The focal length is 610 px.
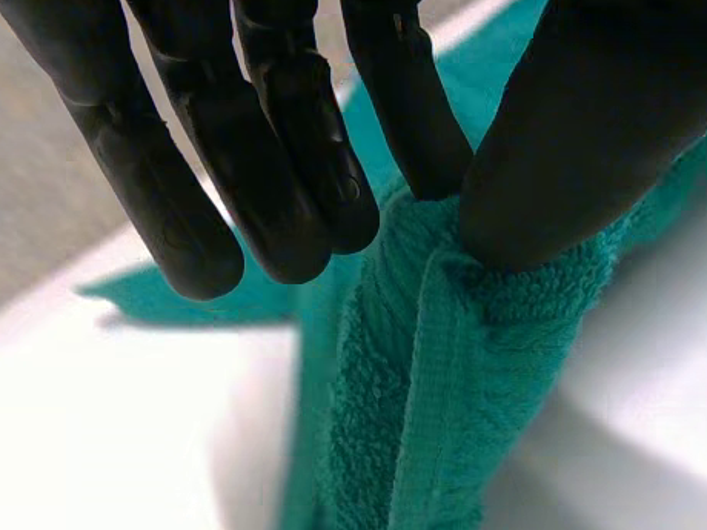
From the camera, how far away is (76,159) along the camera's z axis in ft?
1.901

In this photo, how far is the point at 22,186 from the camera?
1.862ft

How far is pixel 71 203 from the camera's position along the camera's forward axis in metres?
0.587

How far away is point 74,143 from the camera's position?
576mm

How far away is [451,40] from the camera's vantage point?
0.606 meters

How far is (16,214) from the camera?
0.571 meters

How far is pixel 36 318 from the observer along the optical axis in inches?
19.46
